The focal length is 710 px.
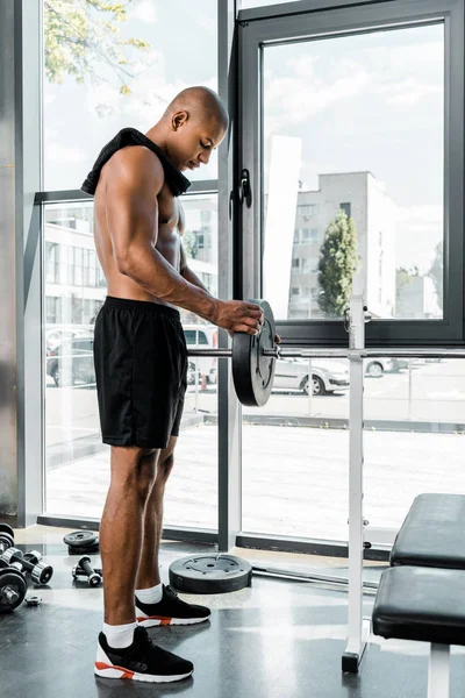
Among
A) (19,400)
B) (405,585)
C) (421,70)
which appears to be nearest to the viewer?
(405,585)

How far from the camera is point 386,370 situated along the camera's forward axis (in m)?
2.70

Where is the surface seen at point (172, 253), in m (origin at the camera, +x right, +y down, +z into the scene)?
(-0.17, -0.27, 1.98)

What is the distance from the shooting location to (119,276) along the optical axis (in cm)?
185

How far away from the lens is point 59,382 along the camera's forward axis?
10.7 feet

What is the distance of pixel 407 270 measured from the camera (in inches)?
103

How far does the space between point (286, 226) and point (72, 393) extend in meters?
1.25

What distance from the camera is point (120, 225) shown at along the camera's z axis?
5.57 feet

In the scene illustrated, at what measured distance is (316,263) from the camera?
2.75 m

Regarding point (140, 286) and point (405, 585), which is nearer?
point (405, 585)

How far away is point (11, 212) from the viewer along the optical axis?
320 cm

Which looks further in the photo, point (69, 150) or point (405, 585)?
point (69, 150)

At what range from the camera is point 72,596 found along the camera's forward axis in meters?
2.36

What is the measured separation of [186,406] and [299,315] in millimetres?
649

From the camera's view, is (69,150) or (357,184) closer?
(357,184)

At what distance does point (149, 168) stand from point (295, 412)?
4.51ft

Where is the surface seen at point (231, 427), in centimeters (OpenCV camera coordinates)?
(0, 31, 283)

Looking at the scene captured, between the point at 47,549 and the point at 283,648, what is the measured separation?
126 cm

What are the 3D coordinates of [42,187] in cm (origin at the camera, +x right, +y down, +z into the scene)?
(-87, -74, 323)

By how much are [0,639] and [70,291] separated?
1.63 meters

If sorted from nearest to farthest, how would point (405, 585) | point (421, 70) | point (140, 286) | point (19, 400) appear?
point (405, 585)
point (140, 286)
point (421, 70)
point (19, 400)

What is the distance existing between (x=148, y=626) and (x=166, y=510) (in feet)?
3.21

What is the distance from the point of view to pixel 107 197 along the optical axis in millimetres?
1751
